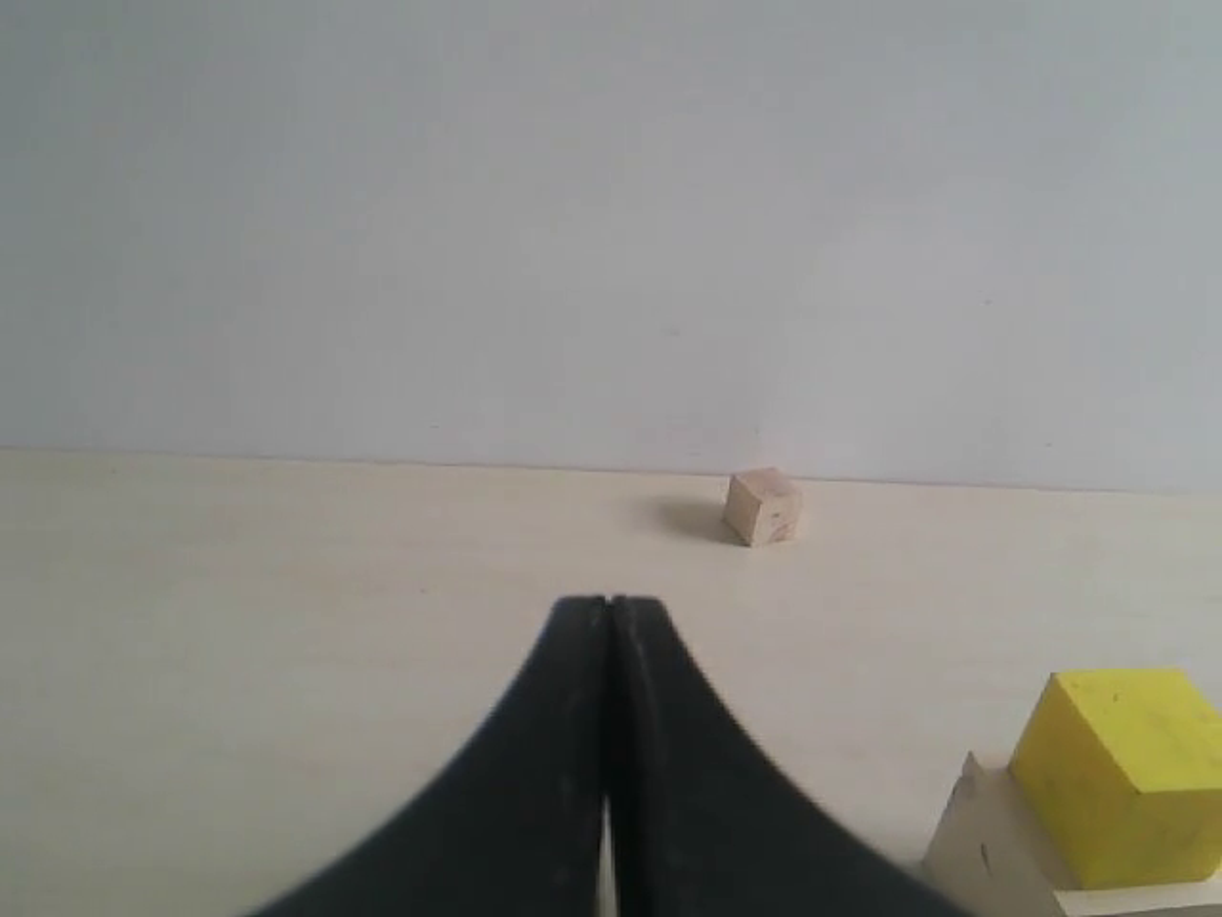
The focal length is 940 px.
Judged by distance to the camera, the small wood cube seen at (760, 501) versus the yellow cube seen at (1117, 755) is farther.
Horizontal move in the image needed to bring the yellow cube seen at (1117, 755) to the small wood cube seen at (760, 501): left.
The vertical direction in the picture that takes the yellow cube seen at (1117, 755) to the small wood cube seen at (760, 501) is up.
